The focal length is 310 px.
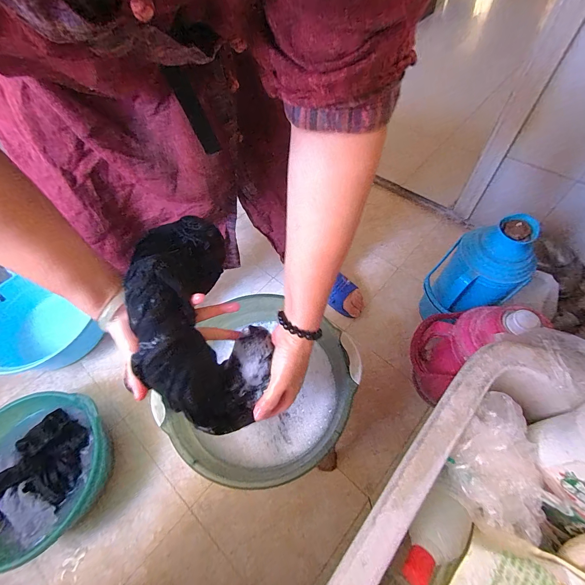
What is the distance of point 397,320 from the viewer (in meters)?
0.93

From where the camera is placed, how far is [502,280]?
66.4cm

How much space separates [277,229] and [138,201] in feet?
0.94

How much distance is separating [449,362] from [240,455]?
445 mm

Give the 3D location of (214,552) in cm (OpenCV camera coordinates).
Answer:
(-17.4, 58.1, 68.3)

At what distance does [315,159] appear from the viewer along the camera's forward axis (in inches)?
11.14

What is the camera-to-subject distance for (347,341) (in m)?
0.52

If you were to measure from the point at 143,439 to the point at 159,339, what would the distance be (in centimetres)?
65.7

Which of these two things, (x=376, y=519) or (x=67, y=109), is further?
(x=67, y=109)

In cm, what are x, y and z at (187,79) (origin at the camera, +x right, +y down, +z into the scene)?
(-12.4, -25.0, 36.0)

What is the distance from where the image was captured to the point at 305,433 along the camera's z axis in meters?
0.52

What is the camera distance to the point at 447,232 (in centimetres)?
106.2

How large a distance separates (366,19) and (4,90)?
19.14 inches

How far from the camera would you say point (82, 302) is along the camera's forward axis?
0.35 metres

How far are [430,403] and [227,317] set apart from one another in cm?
58.5

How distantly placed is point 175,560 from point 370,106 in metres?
0.92

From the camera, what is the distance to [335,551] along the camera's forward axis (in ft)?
2.18

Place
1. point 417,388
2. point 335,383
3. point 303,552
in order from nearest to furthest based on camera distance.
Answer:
point 335,383 → point 303,552 → point 417,388

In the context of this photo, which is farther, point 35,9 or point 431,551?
point 431,551

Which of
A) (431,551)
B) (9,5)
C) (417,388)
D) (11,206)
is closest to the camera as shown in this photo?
(9,5)

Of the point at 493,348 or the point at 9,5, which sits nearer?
the point at 9,5

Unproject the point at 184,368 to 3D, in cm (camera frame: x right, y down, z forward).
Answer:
(-11.7, 8.2, 33.0)

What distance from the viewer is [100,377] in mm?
901
